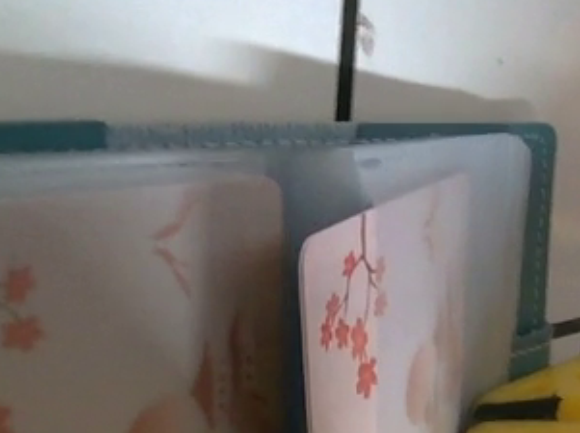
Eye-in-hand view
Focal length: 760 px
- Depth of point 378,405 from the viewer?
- Close to 9.9 centimeters.
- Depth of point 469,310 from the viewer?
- Close to 12.7 centimeters.
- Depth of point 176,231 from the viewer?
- Close to 7.9 centimeters.
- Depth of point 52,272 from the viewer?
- Close to 7.0 centimeters.
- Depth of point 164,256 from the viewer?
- Close to 7.8 centimeters.
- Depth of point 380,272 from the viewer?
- Close to 9.7 centimeters.
